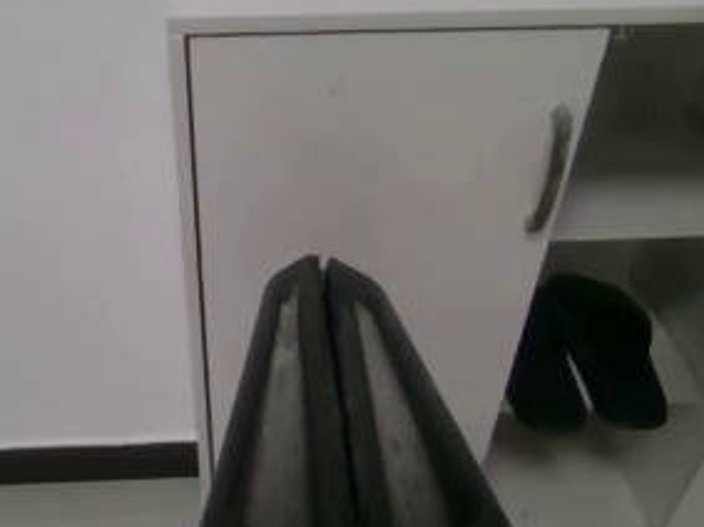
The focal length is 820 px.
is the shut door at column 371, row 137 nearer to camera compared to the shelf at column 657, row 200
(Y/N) Y
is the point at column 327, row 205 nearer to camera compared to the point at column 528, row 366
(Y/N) Y
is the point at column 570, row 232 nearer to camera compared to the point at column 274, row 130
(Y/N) N
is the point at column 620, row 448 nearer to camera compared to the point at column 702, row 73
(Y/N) N
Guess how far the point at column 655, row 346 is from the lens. 921mm
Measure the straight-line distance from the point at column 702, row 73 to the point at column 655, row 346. 285mm
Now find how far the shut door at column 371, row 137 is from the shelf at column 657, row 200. 315mm
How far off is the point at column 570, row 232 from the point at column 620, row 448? 476mm
